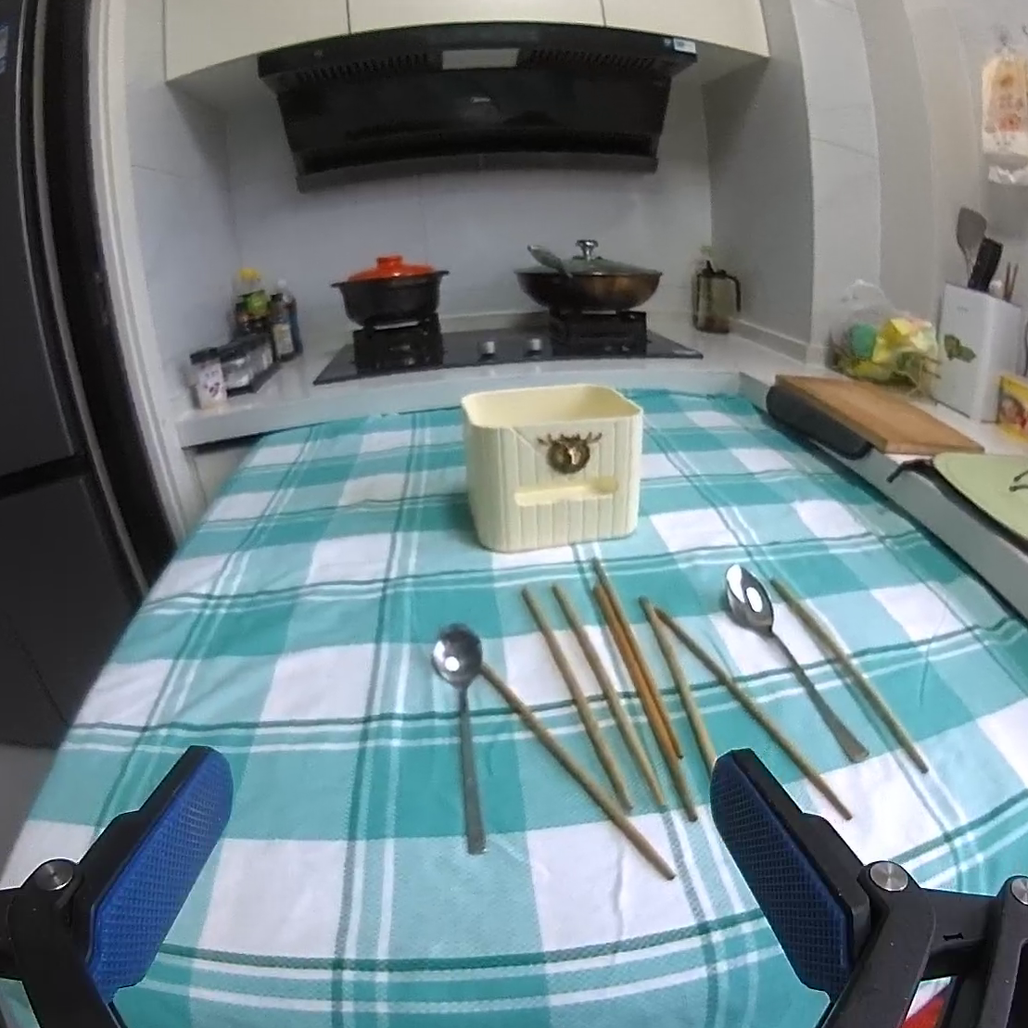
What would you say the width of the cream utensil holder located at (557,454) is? Around 15.8 centimeters.
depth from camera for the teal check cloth Around 22.6 centimeters.
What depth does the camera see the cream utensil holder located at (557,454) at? Around 48.3 centimeters.
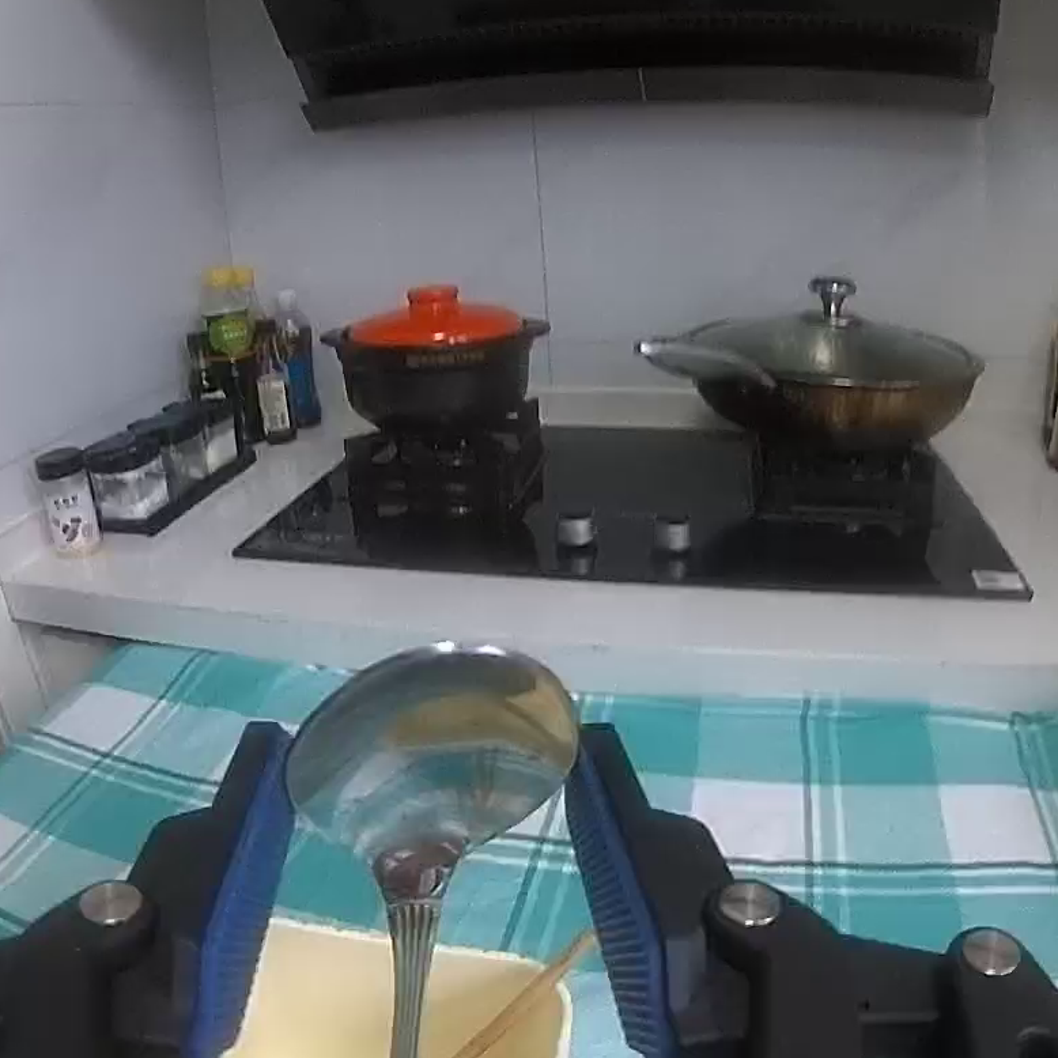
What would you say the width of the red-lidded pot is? Around 19.7 centimeters.
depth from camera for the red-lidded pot Around 81.7 centimeters.
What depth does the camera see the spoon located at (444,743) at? Around 10.5 centimeters.
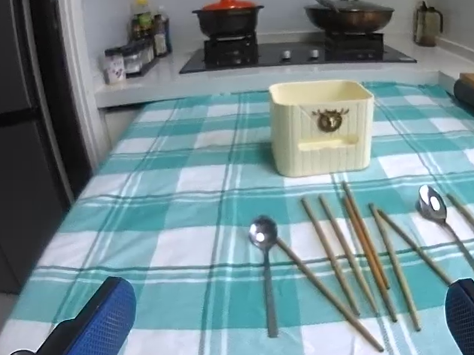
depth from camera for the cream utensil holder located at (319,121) Around 55.7 centimeters.
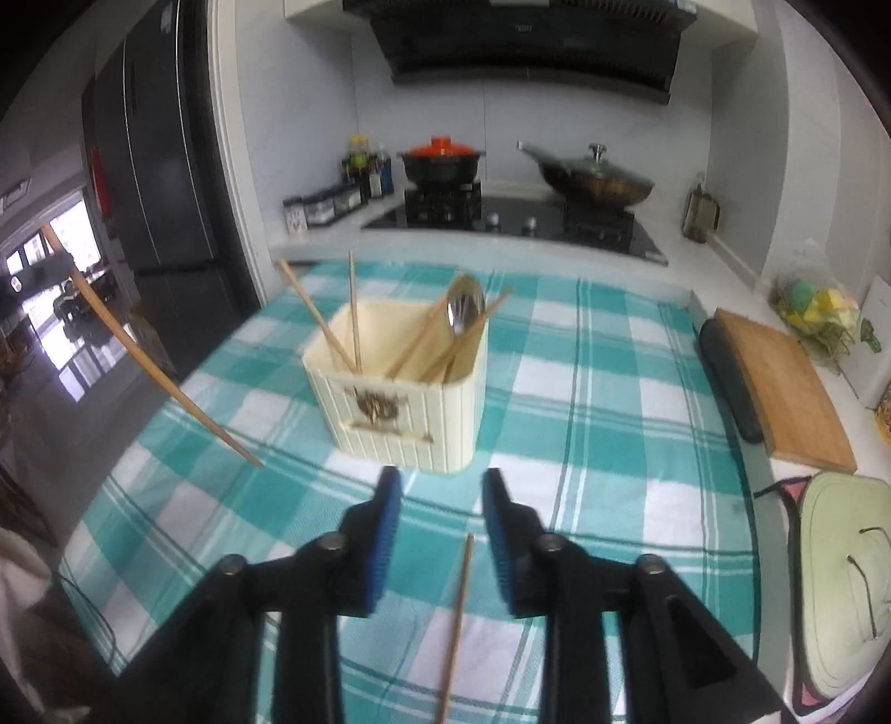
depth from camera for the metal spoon Around 32.9 centimeters.
